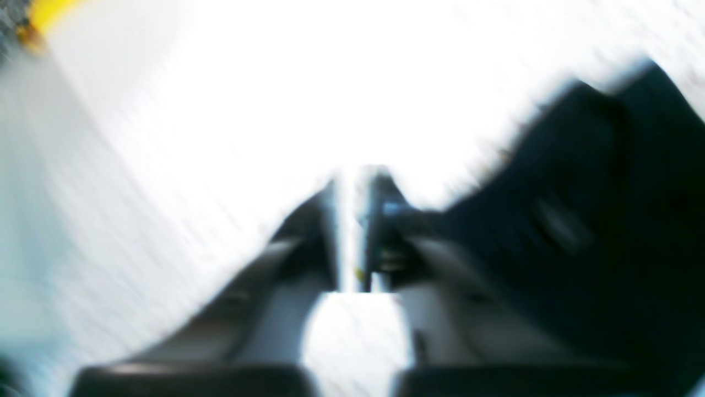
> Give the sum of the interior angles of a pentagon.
540 degrees
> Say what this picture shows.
A blurry close view shows dark navy, cloth-like material on a white surface, with dark gripper fingers at the bottom.
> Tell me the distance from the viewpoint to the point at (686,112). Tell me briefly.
Its depth is about 19.2 centimetres.
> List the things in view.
dark cloth-like material, white surface, gripper fingers, yellow patch
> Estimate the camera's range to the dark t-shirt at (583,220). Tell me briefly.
The dark t-shirt at (583,220) sits about 21.1 centimetres away.
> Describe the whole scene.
The view is blurry and looks onto a bright white surface with dark navy, cloth-like material on the right. Two dark gripper fingers reach in from the bottom, close to the edge of the material. A pale greyish area runs down the left side, with a bit of yellow in the top left corner.
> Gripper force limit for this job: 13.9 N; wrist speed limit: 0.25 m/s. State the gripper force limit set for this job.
The gripper force limit is 13.9 N.
